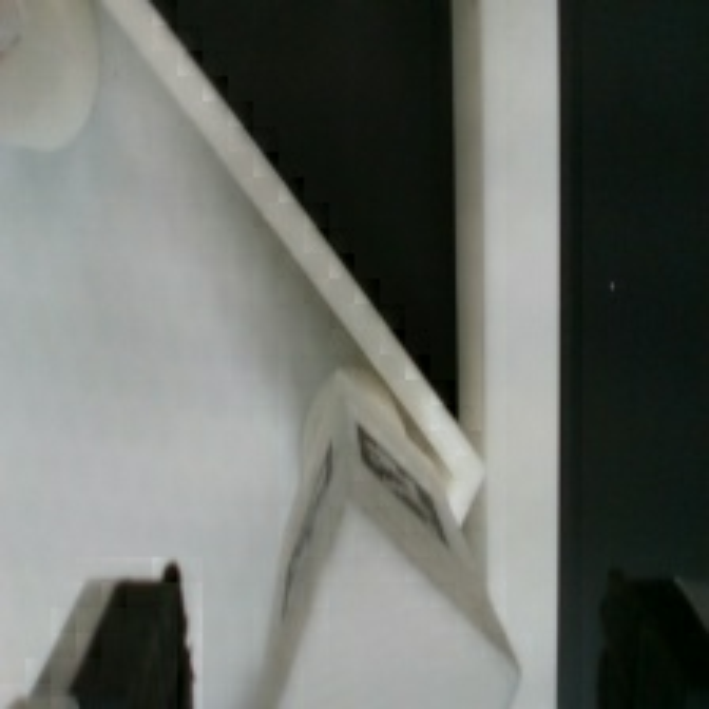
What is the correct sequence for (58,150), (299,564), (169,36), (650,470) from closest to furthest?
(299,564) → (169,36) → (58,150) → (650,470)

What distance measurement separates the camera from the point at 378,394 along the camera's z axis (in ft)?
0.455

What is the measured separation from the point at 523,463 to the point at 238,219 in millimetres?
92

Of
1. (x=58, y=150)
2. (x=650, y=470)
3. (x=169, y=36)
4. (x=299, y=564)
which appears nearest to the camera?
(x=299, y=564)

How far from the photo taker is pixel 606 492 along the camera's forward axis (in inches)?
6.70

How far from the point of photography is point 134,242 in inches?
5.91

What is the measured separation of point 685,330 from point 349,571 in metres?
0.148

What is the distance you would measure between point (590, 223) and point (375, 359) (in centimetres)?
8.0

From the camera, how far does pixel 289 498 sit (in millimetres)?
159

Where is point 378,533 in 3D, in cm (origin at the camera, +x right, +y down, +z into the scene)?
(0.3, 1.5, 7.1)

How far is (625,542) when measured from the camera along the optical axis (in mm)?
172

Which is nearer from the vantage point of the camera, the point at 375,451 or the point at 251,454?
the point at 375,451

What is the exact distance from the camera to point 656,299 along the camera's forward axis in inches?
6.53

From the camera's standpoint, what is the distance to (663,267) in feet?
0.542

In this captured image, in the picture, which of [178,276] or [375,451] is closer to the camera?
[375,451]

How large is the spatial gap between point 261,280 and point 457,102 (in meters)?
0.067

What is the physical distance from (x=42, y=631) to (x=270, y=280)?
0.095 meters

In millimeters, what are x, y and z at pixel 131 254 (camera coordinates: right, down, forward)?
(-68, -16, 150)

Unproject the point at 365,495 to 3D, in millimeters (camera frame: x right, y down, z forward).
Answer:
(1, 13, 77)

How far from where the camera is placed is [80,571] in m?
0.157

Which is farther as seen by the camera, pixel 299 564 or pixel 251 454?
pixel 251 454

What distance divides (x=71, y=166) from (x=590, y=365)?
0.165 metres

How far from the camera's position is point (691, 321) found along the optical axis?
0.167 m
